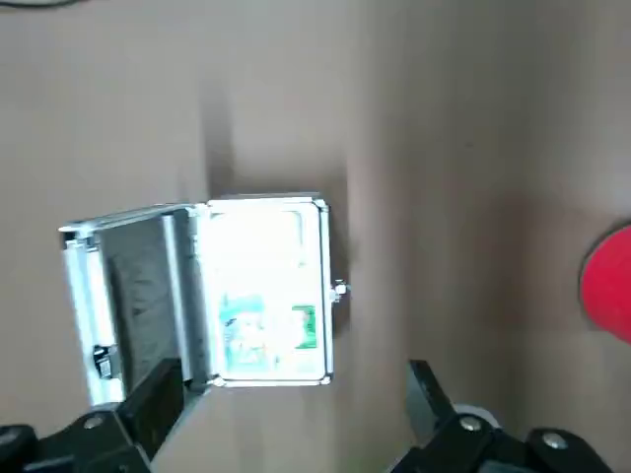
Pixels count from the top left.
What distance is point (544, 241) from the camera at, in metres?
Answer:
0.589 metres
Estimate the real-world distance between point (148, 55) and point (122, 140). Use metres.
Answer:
0.130 metres
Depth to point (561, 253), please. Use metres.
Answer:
0.592 metres
